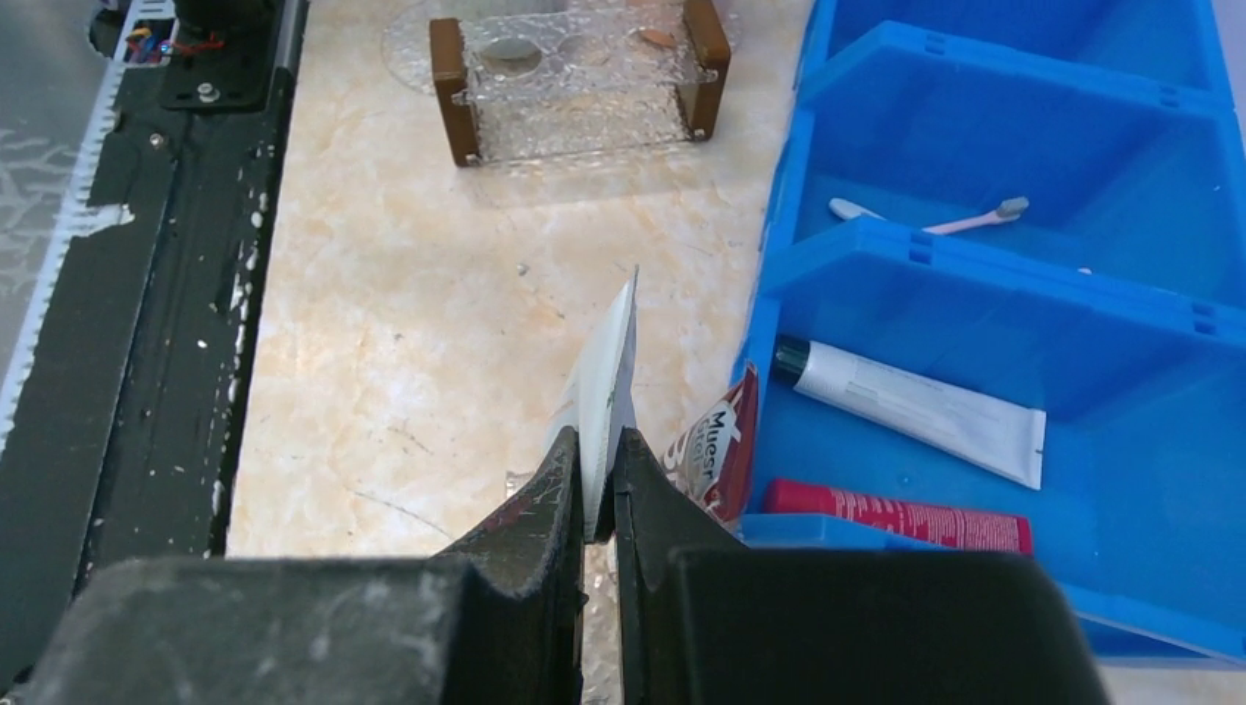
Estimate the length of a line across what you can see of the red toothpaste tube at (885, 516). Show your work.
Real size ≈ 15.3 cm
Edge pixels: (764, 497), (1032, 539)
Apparent size = sqrt((1032 - 764)^2 + (539 - 497)^2) = 271 px
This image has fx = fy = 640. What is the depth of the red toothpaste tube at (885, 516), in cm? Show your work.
Depth = focal length * real size / apparent size = 640 * 15.3 / 271 = 36.1 cm
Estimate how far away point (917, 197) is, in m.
0.46
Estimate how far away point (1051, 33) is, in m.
0.48
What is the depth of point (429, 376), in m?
0.38
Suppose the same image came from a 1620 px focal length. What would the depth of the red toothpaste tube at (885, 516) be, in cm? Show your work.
Depth = focal length * real size / apparent size = 1620 * 15.3 / 271 = 91.5 cm
